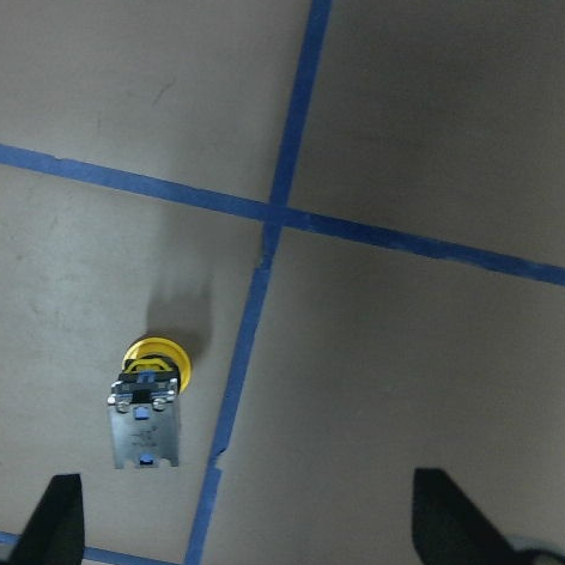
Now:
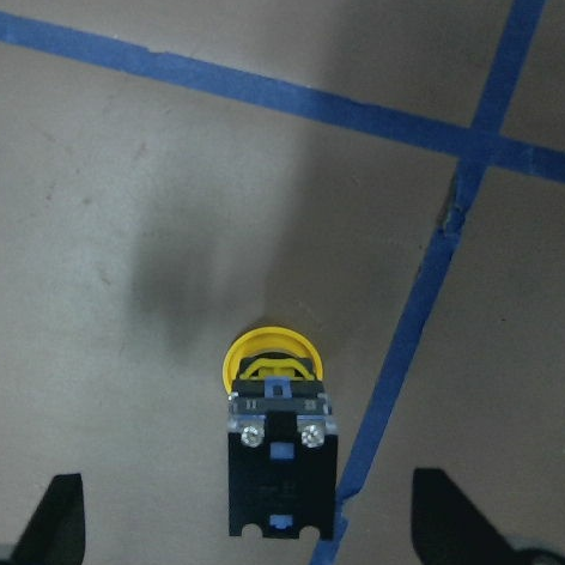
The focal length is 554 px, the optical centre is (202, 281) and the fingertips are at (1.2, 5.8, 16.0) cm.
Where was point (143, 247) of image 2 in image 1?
[60, 287]
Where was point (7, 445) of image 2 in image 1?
out of view
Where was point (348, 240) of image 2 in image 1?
[199, 277]
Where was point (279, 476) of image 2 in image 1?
[141, 429]
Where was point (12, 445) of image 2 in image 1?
out of view
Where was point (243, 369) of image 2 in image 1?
[127, 366]
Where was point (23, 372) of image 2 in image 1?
out of view
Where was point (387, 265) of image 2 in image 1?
[226, 293]
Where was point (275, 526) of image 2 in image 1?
[143, 460]
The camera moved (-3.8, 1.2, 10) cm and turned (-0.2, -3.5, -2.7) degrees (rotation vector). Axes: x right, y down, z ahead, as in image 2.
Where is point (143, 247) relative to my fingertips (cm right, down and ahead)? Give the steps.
Same point in image 1: (60, 287)
Lens distortion: small
Without the rotation = (60, 287) rotated by (0.2, 3.5, 2.7) degrees = (95, 279)
Shift in x = 95 − 143 = -48 px
Pixels from centre = 95 − 202 = -107 px
Depth = (focal length × move right − pixels from centre × move ahead) ÷ shift = (554 × (-3.8) − (-107) × 10) ÷ (-48) = (-2105.2 − (-1070)) ÷ (-48) = -1035.2 ÷ (-48) = 21.6 cm
Right of the camera = (x − centre x) × depth ÷ focal length = (143 − 202) × 21.6 ÷ 554 = -2.3 cm
Down from the camera = (y − centre y) × depth ÷ focal length = (247 − 281) × 21.6 ÷ 554 = -1.3 cm
Offset = (right, down, depth) − fingertips = (-2.3, -1.3, 21.6) − (1.2, 5.8, 16.0) = (-3.5, -7.1, 5.6) cm
Between the fingers? no
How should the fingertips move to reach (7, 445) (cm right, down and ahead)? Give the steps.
Same point in image 1: out of view, so can't triangulate
Depth by eye ≈ 24.5 cm
Right of the camera = (x − centre x) × depth ÷ focal length = (7 − 202) × 24.5 ÷ 554 = -8.6 cm
Down from the camera = (y − centre y) × depth ÷ focal length = (445 − 281) × 24.5 ÷ 554 = 7.3 cm
Offset = (right, down, depth) − fingertips = (-8.6, 7.3, 24.5) − (1.2, 5.8, 16.0) = (-9.8, 1.5, 8.5) cm
Between the fingers? no
